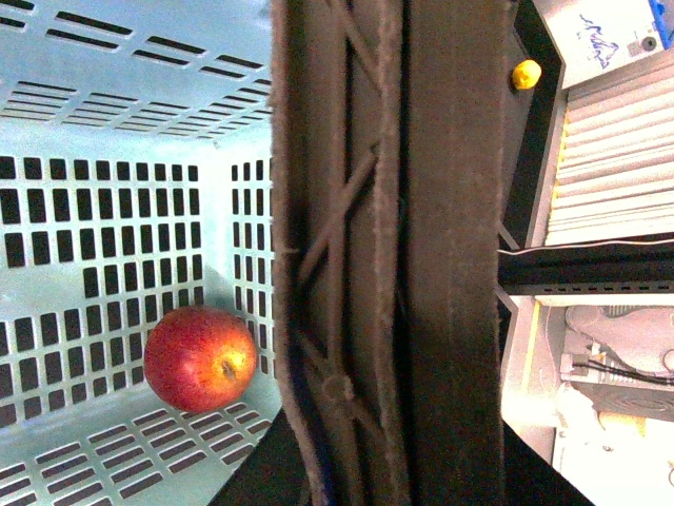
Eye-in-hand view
Looking at this photo, what's the depth of the surface at (598,269)?
~69.0 centimetres

How much distance separates the camera from the surface at (607,263)?
~68.4 centimetres

Next: depth of the surface at (250,270) minus depth of the surface at (352,447).
~25.7 centimetres

What distance is the surface at (195,289) from the camera at?
~33.6 centimetres

How far is the surface at (214,440) from where the picture was taken?
~28.1 centimetres

What's the spatial distance between the surface at (607,263) and the surface at (195,289)?
~65.8 centimetres

Camera-to-surface at (119,188) range?
~29.0 centimetres

